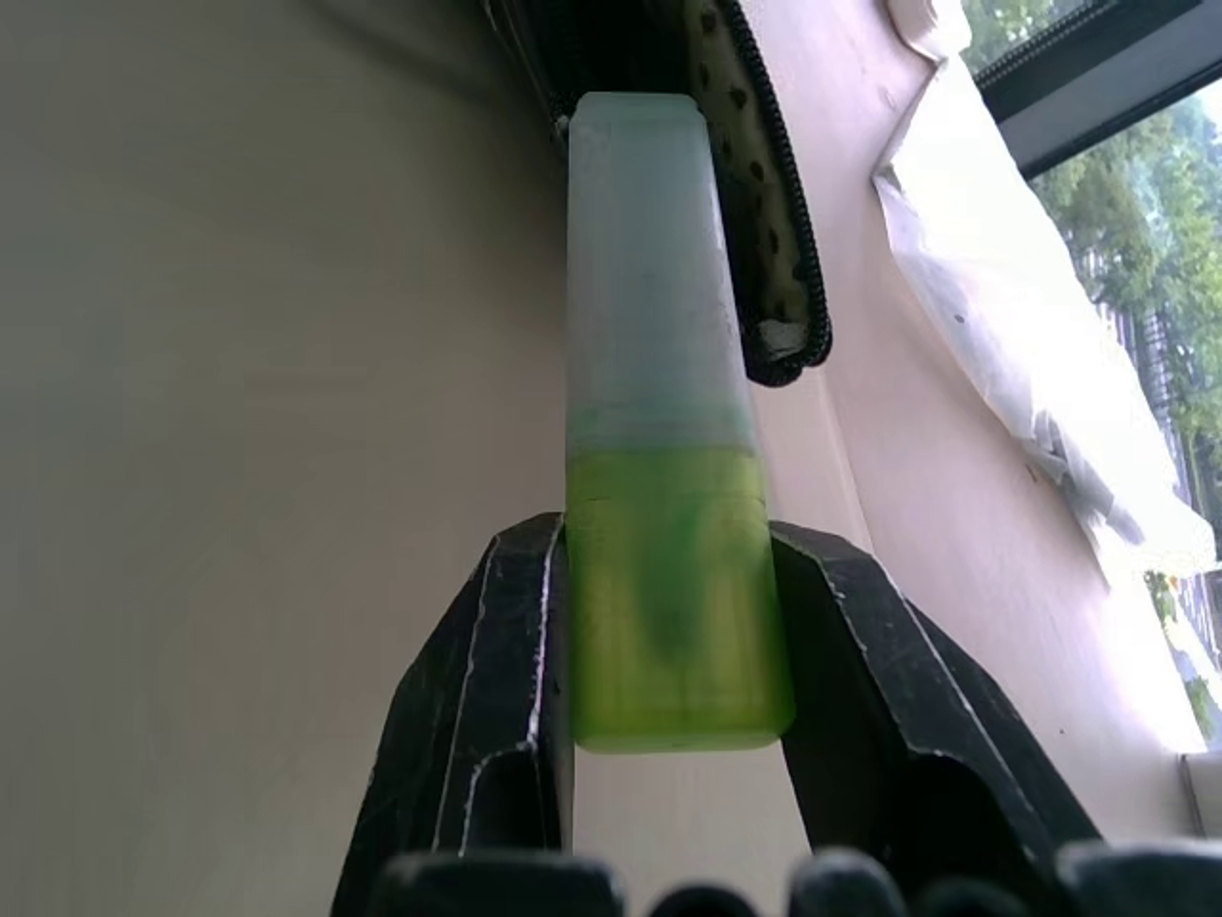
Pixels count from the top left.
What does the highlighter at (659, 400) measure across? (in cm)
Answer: Just about 2.4 centimeters.
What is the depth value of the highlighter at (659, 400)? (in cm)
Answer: It's 9.7 centimeters away.
